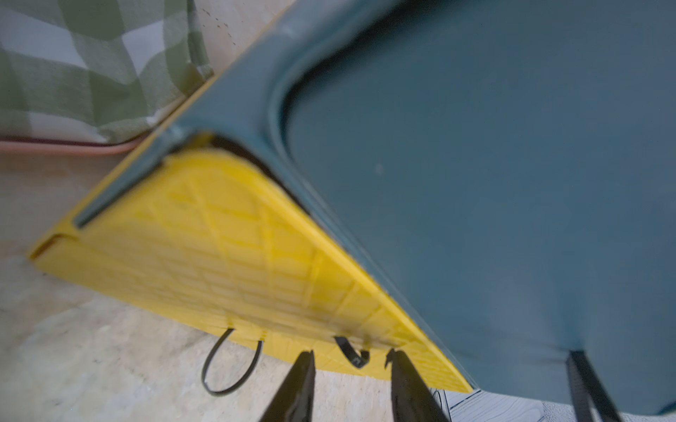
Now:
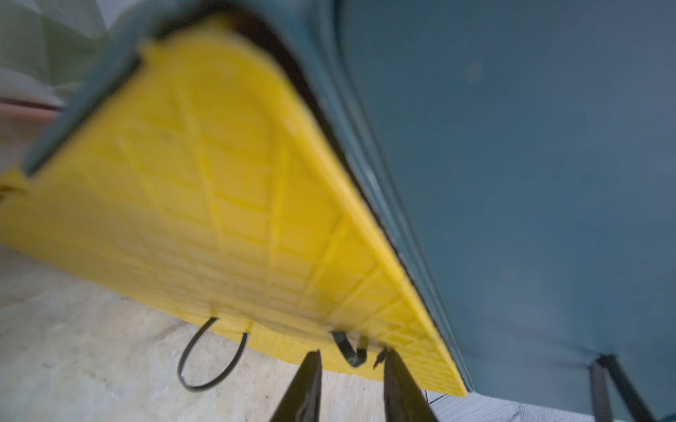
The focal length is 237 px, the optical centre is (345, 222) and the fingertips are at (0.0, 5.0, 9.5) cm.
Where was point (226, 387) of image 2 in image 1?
[247, 385]
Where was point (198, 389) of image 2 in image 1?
[220, 393]
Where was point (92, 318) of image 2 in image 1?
[130, 320]
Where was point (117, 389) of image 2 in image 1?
[152, 383]
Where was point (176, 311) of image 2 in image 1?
[198, 323]
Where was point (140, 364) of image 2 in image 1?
[171, 362]
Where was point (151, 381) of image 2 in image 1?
[180, 377]
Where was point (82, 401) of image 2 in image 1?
[125, 392]
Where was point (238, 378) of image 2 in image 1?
[256, 377]
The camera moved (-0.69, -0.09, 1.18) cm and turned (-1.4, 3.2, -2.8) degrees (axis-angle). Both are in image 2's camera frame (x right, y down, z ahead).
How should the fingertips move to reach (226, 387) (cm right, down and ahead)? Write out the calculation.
Same point in image 1: (247, 385)
Lens distortion: small
With the camera's turn undone = (247, 385) rotated by (1.4, -3.2, 2.8) degrees = (225, 375)
Parallax in y = 375 - 387 = -12 px
Pixels from centre = 375 - 222 = 153 px
Depth = (focal length * move down - pixels from centre * move ahead) / parallax = (237 * (-0.09) - 153 * 1.18) / (-12) = (-21.33 - 180.54) / (-12) = -201.87 / (-12) = 16.8 cm
Right of the camera: about -8.5 cm
Down from the camera: about 10.9 cm
Offset = (right, down, depth) - fingertips = (-8.5, 10.9, 16.8) - (0.0, 5.0, 9.5) = (-8.5, 5.9, 7.3) cm
Would the fingertips close on that exact spot? no
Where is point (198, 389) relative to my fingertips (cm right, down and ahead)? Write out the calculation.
Same point in image 1: (220, 393)
Lens distortion: small
With the camera's turn undone = (220, 393) rotated by (1.4, -3.2, 2.8) degrees = (197, 383)
Parallax in y = 383 - 389 = -6 px, too small to triangulate
Estimated depth: about 13.6 cm
Right of the camera: about -8.5 cm
Down from the camera: about 9.0 cm
Offset = (right, down, depth) - fingertips = (-8.5, 9.0, 13.6) - (0.0, 5.0, 9.5) = (-8.5, 4.0, 4.1) cm
Would the fingertips close on that exact spot? no
